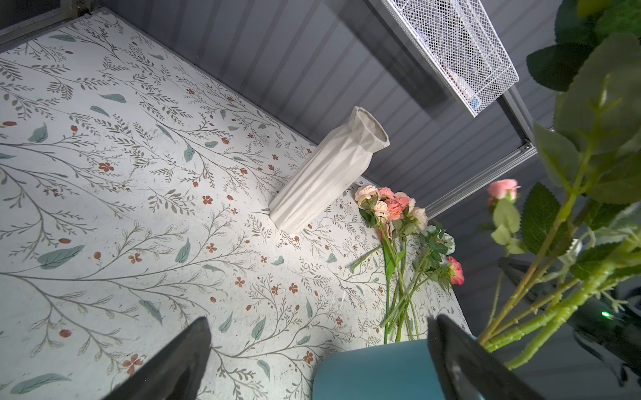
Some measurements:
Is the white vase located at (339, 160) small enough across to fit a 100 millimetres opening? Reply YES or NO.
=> YES
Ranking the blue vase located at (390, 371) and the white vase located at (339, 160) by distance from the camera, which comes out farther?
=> the white vase
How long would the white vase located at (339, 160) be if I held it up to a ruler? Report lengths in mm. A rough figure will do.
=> 243 millimetres
